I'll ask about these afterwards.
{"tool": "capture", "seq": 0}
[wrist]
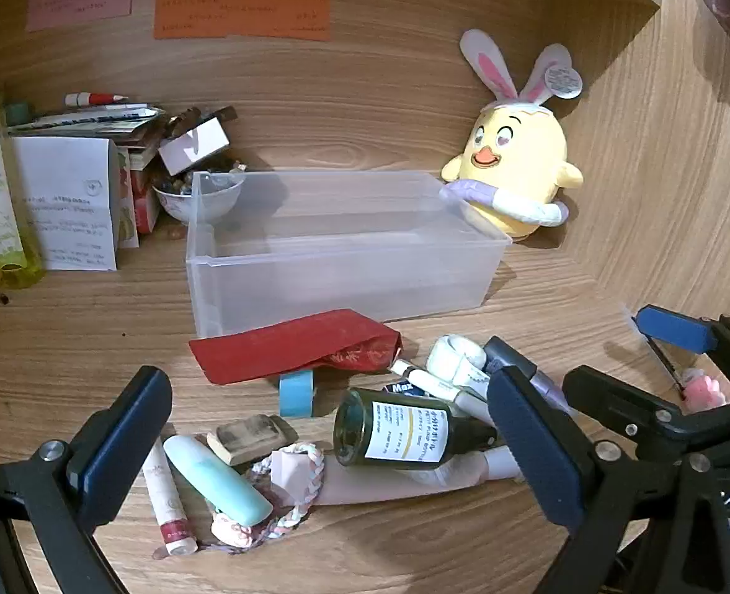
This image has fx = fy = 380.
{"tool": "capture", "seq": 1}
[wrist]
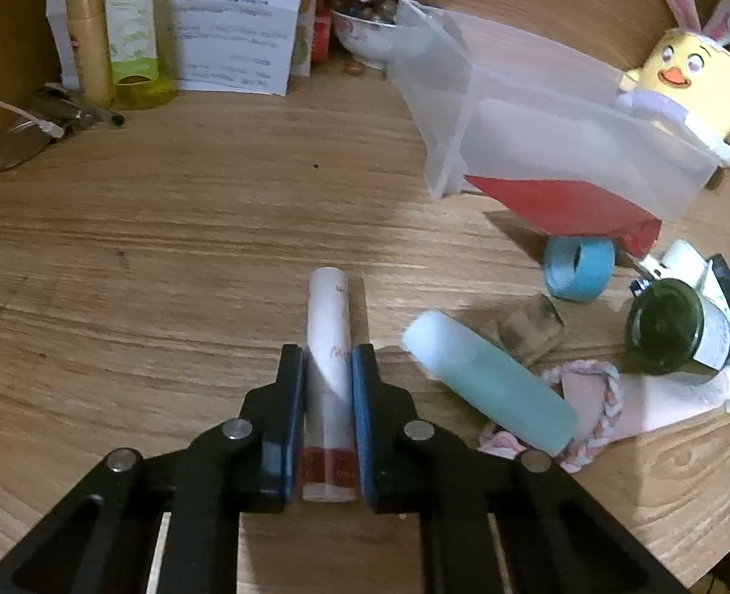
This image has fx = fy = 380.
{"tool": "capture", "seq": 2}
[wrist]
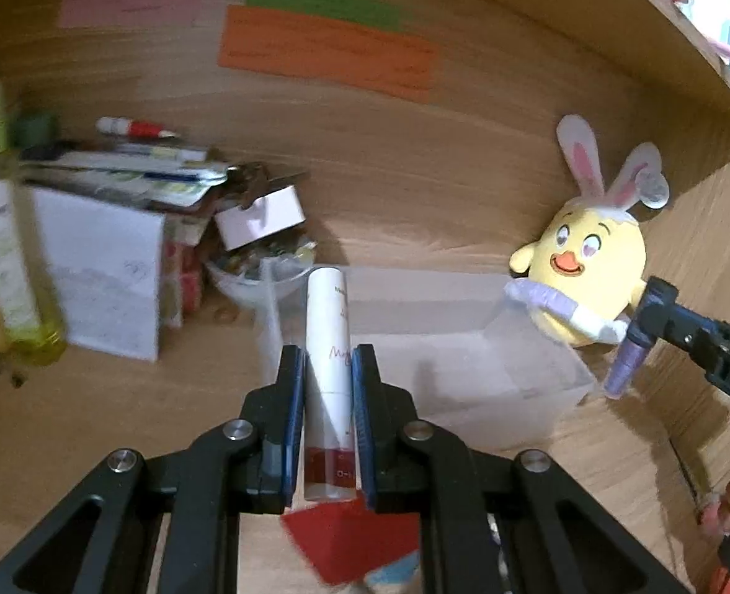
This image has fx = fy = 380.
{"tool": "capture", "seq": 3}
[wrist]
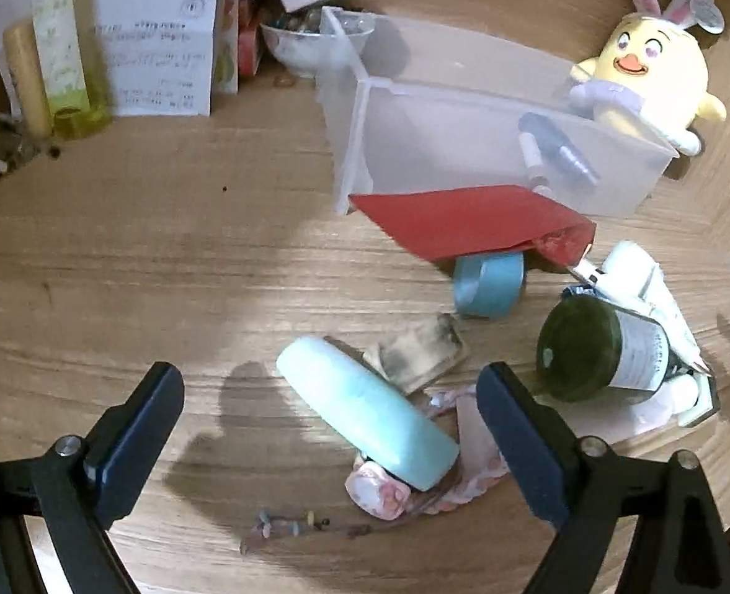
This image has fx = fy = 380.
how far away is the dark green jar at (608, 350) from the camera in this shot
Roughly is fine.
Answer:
11 centimeters
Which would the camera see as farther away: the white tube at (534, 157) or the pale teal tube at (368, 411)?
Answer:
the white tube
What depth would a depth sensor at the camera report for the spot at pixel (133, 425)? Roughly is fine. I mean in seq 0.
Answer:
8 centimeters
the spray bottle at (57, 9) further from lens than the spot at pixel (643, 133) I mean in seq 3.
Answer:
nope
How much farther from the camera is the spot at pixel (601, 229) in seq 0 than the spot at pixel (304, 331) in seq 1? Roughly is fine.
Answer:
27 centimeters
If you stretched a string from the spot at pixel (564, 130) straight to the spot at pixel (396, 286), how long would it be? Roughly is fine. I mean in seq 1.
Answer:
13 centimeters
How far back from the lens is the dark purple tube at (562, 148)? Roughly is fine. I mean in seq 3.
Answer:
19 centimeters
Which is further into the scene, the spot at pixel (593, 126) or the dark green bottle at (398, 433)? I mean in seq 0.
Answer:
the spot at pixel (593, 126)
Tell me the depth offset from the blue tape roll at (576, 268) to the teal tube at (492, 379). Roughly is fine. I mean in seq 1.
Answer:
-3 centimeters
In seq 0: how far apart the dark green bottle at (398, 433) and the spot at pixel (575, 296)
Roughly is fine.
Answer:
32 centimeters
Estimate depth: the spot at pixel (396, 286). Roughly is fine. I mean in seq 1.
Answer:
16 centimeters
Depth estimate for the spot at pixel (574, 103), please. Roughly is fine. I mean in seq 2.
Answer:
38 centimeters
